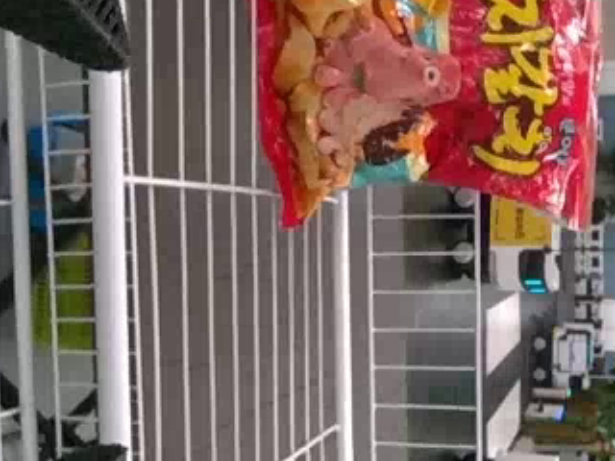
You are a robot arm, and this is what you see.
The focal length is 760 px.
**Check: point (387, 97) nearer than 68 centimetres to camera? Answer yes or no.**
Yes.

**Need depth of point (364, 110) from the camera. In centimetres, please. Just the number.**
40.8

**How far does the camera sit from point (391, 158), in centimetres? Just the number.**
43.3

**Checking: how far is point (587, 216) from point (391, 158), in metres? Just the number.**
0.140

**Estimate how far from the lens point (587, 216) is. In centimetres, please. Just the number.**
46.9

